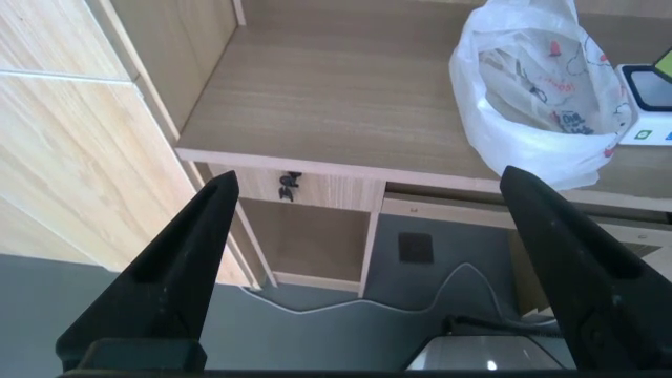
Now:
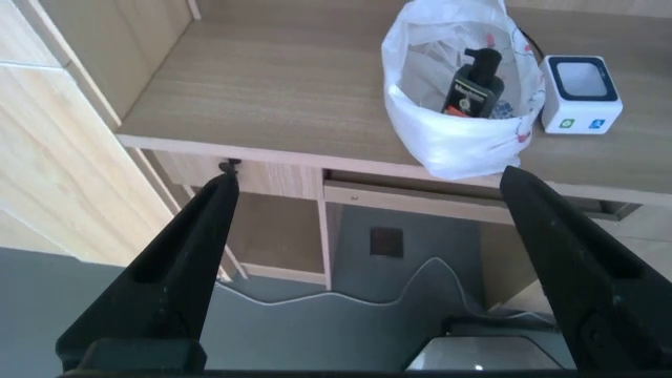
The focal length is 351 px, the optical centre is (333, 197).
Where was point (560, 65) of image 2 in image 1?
[634, 74]
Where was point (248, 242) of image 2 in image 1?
[280, 250]
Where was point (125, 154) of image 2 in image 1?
[179, 168]
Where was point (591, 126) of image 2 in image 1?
[668, 137]
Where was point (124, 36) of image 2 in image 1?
[183, 45]
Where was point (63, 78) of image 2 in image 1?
[130, 91]
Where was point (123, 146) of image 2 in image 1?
[179, 160]
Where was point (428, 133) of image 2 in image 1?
[521, 148]
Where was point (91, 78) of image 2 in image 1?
[156, 91]
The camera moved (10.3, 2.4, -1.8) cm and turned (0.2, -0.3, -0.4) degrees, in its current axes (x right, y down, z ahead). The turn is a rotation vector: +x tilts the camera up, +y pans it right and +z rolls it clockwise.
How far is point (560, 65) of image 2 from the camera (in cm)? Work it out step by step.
In image 1: (634, 74)
Lens distortion: small
Without the rotation = (634, 74) rotated by (-0.2, 0.3, 0.4) degrees = (638, 77)
Shift in x = 638 - 560 = 78 px
Pixels from centre = 638 - 333 = 305 px
Depth = (focal length * move right - pixels from centre * move ahead) / shift = (351 * 10.3 - 305 * (-1.8)) / 78 = (3615.3 - (-549)) / 78 = 4164.3 / 78 = 53.4 cm
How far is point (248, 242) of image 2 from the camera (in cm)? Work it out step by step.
In image 1: (280, 250)
Lens distortion: small
Without the rotation = (280, 250) rotated by (-0.2, 0.3, 0.4) degrees = (281, 251)
Shift in x = 281 - 248 = 33 px
Pixels from centre = 281 - 333 = -52 px
Depth = (focal length * move right - pixels from centre * move ahead) / shift = (351 * 10.3 - (-52) * (-1.8)) / 33 = (3615.3 - 93.6) / 33 = 3521.7 / 33 = 106.7 cm
